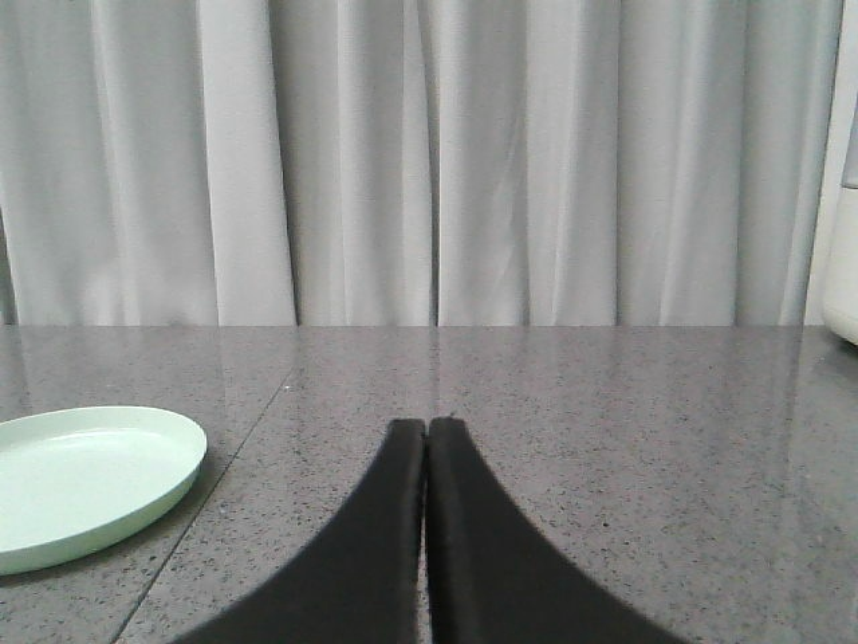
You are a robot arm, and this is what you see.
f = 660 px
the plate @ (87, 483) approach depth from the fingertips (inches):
9.8
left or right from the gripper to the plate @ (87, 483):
left
